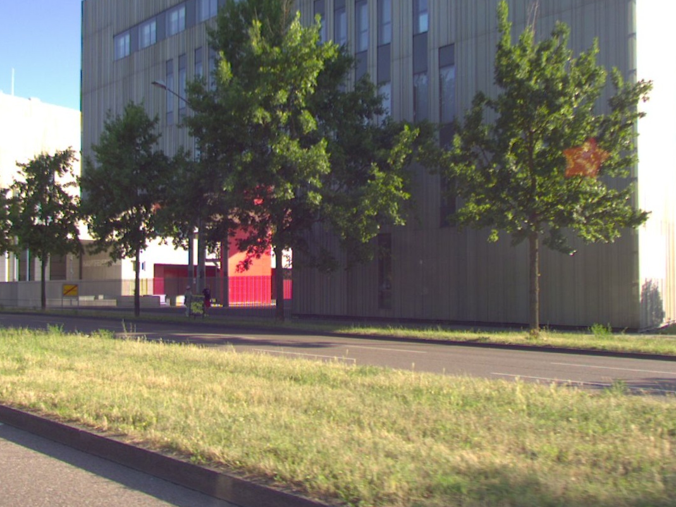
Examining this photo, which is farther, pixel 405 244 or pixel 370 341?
pixel 405 244

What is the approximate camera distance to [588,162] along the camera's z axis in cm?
1692

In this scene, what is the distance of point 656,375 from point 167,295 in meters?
32.3

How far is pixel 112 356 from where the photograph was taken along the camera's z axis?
10.8 m

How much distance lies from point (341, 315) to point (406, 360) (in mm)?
17529

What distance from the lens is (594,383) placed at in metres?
10.7

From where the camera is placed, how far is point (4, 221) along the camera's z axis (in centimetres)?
3734

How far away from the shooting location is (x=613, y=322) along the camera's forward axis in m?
24.0

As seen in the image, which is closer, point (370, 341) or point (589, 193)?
point (589, 193)

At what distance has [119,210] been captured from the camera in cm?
2798

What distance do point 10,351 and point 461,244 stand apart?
20.0m

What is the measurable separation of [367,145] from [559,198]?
8247 millimetres

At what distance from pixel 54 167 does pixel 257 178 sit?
62.6ft

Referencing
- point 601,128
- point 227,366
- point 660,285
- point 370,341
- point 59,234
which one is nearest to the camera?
point 227,366

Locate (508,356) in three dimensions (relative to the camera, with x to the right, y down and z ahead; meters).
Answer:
(4.10, 2.45, 15.93)

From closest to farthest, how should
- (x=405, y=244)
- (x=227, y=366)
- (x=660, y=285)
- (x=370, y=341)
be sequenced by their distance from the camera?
(x=227, y=366) < (x=370, y=341) < (x=660, y=285) < (x=405, y=244)

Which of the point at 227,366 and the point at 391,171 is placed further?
the point at 391,171

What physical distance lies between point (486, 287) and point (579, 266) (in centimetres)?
368

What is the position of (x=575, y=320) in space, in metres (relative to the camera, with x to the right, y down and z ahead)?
(8.79, 2.48, 24.78)

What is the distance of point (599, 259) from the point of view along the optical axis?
2442 cm

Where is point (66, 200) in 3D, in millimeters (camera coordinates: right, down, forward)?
(-16032, -3061, 35828)

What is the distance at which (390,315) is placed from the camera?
2966cm

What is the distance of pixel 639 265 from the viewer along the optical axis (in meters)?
23.6
